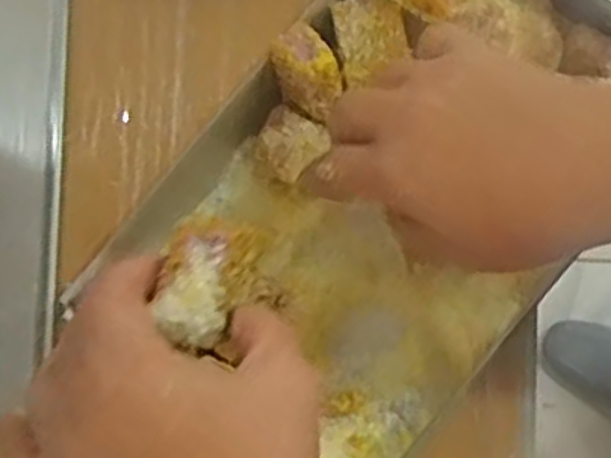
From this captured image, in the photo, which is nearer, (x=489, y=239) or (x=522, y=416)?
(x=489, y=239)

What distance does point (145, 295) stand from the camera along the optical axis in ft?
1.018

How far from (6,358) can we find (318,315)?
0.152m

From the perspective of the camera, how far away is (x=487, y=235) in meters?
0.297

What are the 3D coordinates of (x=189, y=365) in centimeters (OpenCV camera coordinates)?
(-3.6, 4.3, 28.5)

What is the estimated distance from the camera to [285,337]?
30.9 centimetres

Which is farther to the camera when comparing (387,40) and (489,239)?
(387,40)

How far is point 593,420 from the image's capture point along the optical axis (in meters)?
1.153

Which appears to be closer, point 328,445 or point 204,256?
point 204,256

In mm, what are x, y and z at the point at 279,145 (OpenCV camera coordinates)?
(-12, -39, 416)

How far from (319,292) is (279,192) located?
54mm

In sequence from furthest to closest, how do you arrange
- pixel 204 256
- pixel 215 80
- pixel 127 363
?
pixel 215 80 > pixel 204 256 > pixel 127 363

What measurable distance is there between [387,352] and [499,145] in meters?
0.154

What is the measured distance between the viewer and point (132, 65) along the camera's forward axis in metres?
0.474

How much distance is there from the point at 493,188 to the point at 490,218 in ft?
0.034

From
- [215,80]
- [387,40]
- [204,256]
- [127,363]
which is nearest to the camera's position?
[127,363]

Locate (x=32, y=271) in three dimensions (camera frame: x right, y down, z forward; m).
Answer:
(-0.131, 0.021, 0.455)

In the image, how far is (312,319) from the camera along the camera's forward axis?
42.0 centimetres

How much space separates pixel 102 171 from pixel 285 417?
0.220 metres

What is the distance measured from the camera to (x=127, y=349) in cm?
28.0

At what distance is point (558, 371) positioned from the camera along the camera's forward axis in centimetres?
116.3

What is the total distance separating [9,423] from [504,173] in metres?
0.193

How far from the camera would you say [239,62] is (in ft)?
1.515
